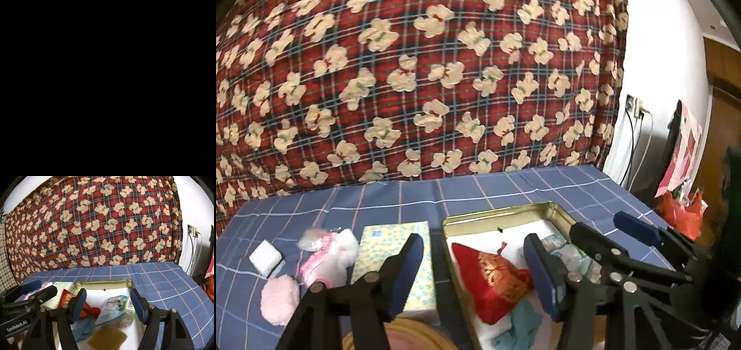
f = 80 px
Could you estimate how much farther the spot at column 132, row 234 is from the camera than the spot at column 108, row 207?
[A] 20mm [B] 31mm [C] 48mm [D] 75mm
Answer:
D
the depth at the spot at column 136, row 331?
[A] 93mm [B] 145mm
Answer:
B
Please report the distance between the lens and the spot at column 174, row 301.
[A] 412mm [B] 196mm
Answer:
B
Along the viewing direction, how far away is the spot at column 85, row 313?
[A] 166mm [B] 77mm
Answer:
A
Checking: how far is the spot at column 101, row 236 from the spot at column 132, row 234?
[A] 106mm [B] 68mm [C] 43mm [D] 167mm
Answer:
D
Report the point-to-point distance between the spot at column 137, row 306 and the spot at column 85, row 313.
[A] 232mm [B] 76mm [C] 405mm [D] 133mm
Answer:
D
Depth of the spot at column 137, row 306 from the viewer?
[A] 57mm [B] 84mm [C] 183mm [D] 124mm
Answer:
B
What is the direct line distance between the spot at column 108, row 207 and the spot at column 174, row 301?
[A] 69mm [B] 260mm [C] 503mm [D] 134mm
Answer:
C
